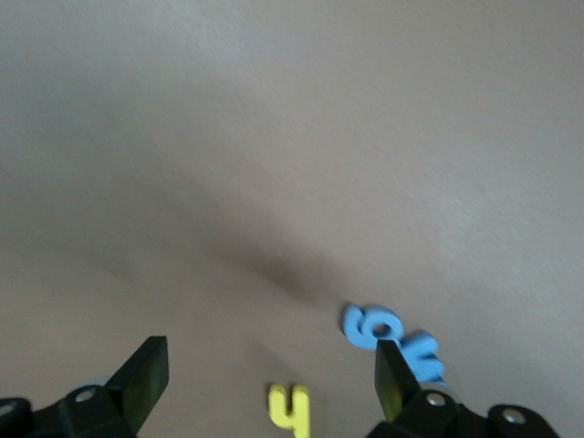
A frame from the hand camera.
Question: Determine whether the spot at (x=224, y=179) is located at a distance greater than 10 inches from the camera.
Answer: no

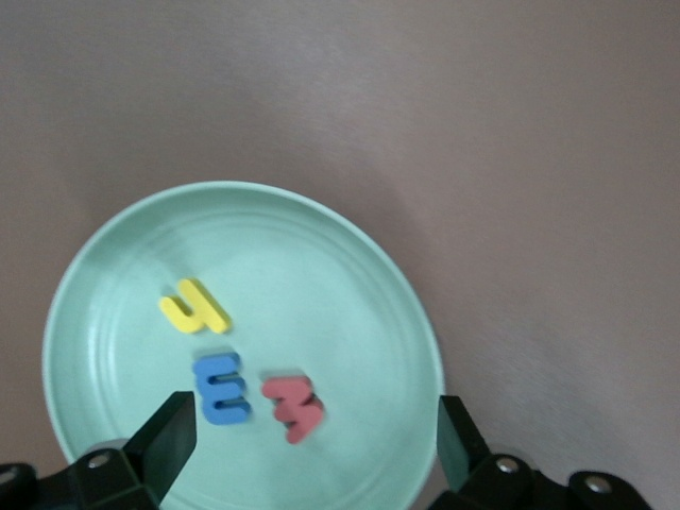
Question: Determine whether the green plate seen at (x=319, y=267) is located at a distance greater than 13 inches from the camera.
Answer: no

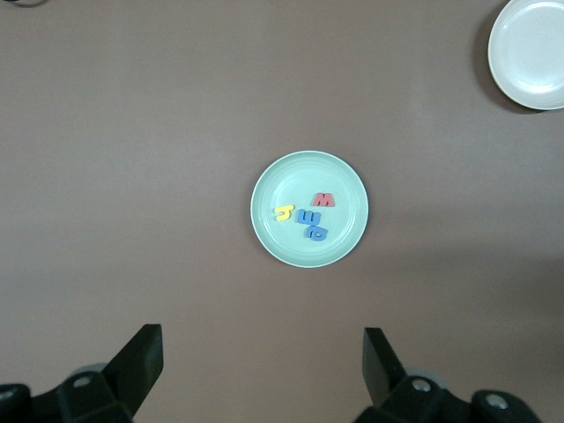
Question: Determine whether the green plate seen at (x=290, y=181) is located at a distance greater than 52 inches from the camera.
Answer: no

